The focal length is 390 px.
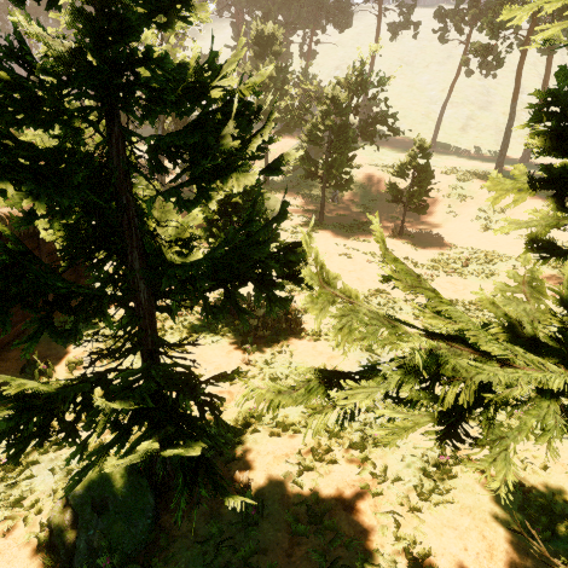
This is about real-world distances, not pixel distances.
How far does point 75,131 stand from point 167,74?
132cm

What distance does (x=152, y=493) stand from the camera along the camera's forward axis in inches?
253

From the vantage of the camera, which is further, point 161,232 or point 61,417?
point 161,232

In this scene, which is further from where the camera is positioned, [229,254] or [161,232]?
[161,232]

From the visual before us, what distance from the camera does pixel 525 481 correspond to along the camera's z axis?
23.0ft

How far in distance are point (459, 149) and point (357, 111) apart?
24.8 meters

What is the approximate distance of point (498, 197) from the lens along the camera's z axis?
467 centimetres

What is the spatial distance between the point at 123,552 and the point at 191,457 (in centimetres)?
319

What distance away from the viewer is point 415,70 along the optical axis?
70617 mm

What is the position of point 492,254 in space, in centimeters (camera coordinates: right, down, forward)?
(1161, -168, 2108)

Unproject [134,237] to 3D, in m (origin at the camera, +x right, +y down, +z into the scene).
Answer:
(-1.88, -0.60, 4.93)

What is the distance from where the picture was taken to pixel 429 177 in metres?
22.8

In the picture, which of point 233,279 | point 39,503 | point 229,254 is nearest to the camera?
point 229,254

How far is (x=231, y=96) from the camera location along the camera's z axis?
447 centimetres

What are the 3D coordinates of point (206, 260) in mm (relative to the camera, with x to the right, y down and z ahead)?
(-958, -303, 4824)

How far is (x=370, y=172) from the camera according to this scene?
117 feet

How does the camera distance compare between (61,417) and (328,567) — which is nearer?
(61,417)

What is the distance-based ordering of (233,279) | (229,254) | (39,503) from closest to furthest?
(229,254) < (233,279) < (39,503)

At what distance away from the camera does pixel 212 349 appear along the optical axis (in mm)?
11694

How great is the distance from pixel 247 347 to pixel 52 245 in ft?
22.2

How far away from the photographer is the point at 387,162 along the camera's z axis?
36834 mm

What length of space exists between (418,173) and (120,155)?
22.5 meters

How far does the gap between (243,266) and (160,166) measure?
1524mm
